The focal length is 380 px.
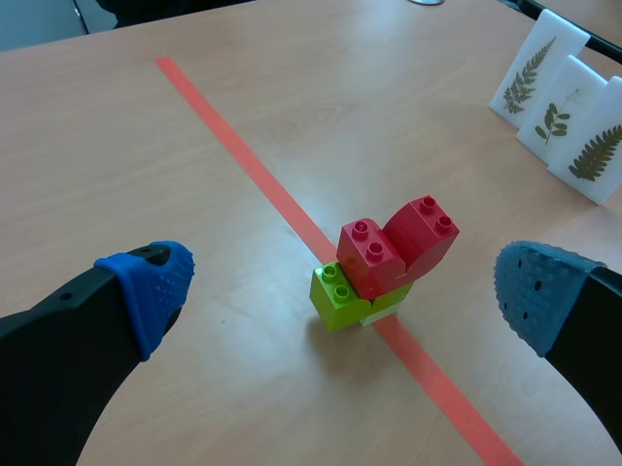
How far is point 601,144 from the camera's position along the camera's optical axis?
0.353 metres

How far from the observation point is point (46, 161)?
13.64 inches

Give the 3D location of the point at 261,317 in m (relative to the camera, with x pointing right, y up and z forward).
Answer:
(-0.038, -0.056, 0.277)

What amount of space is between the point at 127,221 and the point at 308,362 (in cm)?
18.8

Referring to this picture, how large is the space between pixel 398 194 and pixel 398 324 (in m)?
0.129

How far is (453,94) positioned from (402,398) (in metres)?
0.361

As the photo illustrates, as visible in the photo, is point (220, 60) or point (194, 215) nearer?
point (194, 215)

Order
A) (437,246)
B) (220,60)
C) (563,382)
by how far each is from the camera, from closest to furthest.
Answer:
(437,246)
(563,382)
(220,60)

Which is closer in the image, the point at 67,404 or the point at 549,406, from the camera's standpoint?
the point at 67,404

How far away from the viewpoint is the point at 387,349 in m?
0.270

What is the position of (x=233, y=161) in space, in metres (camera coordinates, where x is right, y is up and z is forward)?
(-0.076, 0.076, 0.364)

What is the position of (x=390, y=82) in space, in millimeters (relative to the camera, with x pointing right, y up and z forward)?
(91, 191, 457)

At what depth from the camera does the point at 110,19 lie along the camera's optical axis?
0.925 meters

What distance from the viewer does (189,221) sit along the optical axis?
320 mm

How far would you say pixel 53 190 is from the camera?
328 mm

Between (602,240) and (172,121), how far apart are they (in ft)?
1.400

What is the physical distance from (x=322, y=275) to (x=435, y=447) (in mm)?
129

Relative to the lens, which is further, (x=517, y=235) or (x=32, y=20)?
(x=32, y=20)

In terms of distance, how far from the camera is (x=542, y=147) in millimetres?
399

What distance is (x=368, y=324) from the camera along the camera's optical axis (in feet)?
0.919

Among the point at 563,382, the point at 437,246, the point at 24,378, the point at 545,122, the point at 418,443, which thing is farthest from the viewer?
the point at 545,122

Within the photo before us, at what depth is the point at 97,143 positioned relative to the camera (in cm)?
36.5

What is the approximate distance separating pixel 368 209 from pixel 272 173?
9.6cm
